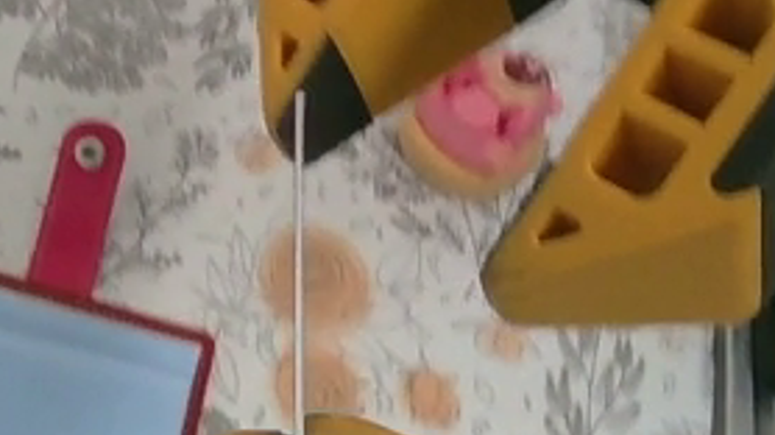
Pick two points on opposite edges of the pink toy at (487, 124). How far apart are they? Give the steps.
Actual span ≈ 6.2 cm
Edges: (423, 174), (550, 75)
Apparent span = √((550 - 423)² + (174 - 75)²) = 161 px
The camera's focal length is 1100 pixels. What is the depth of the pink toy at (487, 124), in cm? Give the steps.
Distance from the camera = focal length × actual span / apparent span = 1100 × 6.2 / 161 = 42.4 cm
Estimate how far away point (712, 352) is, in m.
0.40
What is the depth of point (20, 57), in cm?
40.7
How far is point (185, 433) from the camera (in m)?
0.33
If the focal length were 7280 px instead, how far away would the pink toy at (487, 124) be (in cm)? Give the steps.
Distance from the camera = focal length × actual span / apparent span = 7280 × 6.2 / 161 = 280.3 cm
